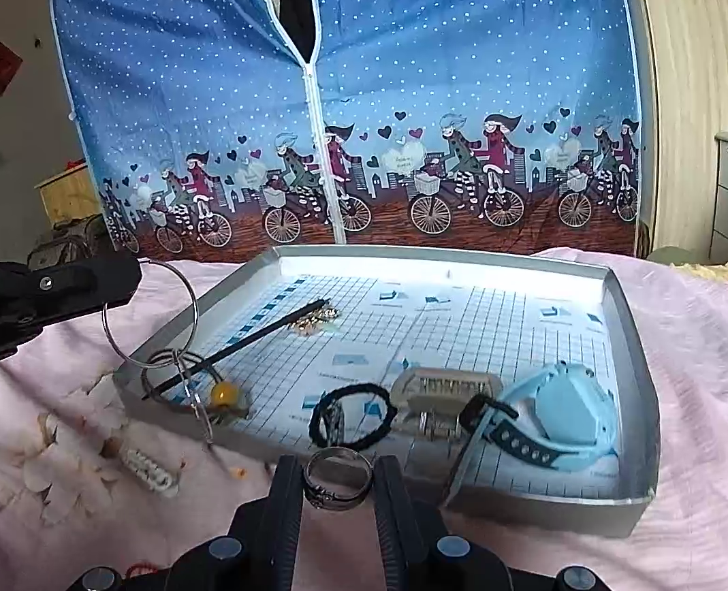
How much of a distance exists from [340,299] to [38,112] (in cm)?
255.7

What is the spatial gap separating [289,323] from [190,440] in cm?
12.8

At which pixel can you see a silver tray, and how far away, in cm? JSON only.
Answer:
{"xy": [639, 365], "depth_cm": 21.7}

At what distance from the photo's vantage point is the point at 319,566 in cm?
16.1

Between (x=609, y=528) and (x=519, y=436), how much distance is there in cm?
6.4

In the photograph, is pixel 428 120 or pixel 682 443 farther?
pixel 428 120

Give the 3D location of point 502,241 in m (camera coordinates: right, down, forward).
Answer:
(0.331, -0.136, 0.961)

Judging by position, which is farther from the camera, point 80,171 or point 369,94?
point 80,171

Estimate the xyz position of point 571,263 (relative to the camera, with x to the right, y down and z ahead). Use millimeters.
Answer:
(187, -35, 345)

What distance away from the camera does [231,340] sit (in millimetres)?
350

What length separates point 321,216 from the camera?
1.015m

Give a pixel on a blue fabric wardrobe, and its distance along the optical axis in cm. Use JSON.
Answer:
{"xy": [343, 91], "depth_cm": 86.4}

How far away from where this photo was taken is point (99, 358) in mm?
342

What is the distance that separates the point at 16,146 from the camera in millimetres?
1635

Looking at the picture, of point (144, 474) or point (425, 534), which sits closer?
point (425, 534)

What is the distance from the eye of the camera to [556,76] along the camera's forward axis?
2.502 ft

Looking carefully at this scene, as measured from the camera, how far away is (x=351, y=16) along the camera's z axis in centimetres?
81.5

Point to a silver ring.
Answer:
(336, 480)

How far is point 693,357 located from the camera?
249 mm

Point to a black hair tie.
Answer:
(315,425)

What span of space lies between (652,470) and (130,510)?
284 millimetres

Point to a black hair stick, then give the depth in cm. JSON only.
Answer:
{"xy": [248, 340], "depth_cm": 31.5}

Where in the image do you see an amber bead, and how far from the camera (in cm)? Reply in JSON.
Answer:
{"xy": [225, 393], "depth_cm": 25.1}
